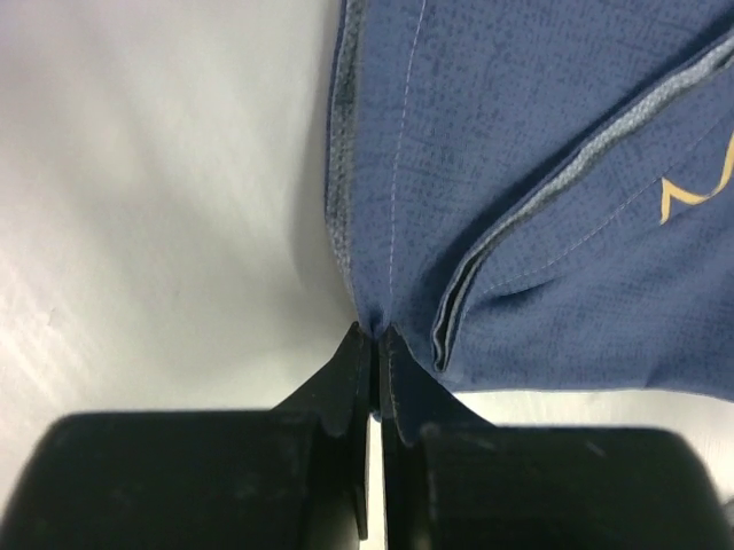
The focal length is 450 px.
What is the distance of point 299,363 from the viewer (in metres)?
0.143

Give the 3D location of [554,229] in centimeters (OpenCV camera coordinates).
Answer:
(6.4, -1.6, 15.6)

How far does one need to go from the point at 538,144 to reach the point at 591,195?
0.092ft

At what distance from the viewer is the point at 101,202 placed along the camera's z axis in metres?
0.106

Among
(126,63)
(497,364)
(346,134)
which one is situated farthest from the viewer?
(497,364)

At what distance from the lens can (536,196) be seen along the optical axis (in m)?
0.152

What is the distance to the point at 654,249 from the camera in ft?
0.593

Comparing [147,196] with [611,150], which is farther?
[611,150]

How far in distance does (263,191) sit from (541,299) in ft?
0.359

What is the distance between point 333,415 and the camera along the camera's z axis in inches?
2.96

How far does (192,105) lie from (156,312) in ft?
0.180

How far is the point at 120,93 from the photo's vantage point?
0.099 metres

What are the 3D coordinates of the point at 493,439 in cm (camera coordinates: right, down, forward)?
(0.9, 1.2, 3.2)

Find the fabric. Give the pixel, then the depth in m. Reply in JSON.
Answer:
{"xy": [539, 172], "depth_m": 0.151}

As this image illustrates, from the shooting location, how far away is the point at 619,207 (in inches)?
6.31

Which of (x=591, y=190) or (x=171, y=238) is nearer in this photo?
(x=171, y=238)

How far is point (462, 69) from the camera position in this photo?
0.130m

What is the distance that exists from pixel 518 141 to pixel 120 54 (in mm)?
113
